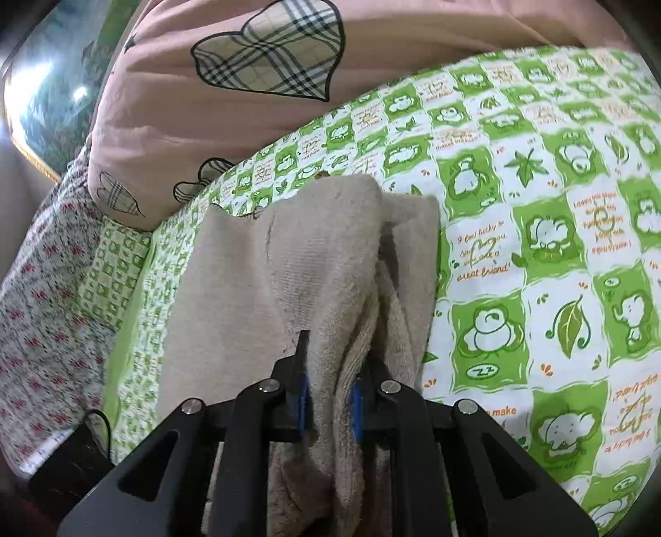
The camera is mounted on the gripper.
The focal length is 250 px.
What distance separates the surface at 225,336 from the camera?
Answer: 0.151 meters
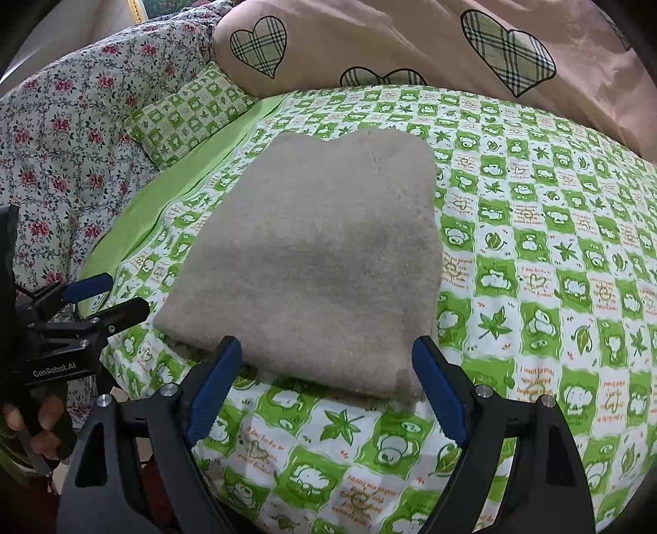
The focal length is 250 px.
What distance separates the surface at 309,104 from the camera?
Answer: 0.505 meters
